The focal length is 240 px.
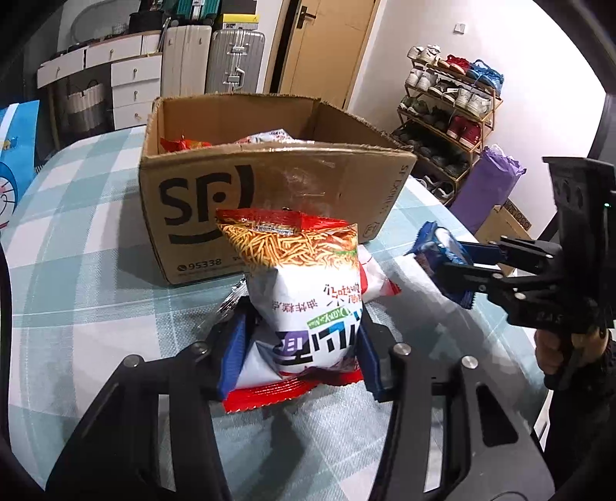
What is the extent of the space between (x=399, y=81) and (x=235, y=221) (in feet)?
10.590

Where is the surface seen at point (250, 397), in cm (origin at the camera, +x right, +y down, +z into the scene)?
(-2.3, 6.9, 8.8)

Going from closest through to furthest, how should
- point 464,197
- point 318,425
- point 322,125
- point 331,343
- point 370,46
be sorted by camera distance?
point 331,343
point 318,425
point 322,125
point 464,197
point 370,46

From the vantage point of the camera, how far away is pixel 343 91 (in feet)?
9.684

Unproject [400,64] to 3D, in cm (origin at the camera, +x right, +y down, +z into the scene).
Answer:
(125.4, -223.2, 215.7)

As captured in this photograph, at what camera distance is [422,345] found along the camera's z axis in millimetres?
205

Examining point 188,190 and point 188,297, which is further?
point 188,297

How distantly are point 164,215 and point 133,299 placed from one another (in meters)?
0.109

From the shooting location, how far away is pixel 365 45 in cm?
241.3

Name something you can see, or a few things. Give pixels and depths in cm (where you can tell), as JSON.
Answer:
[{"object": "noodle snack bag", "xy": [308, 293], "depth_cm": 9.1}, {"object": "cardboard box", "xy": [277, 193]}]

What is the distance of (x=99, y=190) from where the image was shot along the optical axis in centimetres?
25.7

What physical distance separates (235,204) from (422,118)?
2.436 metres

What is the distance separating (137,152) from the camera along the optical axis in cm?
34.8

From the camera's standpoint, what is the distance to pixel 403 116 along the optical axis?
92.33 inches

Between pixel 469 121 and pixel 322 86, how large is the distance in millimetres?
2070

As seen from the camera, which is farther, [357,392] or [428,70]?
[428,70]

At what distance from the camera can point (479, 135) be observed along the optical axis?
1.388 metres

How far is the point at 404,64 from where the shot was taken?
211.0 centimetres
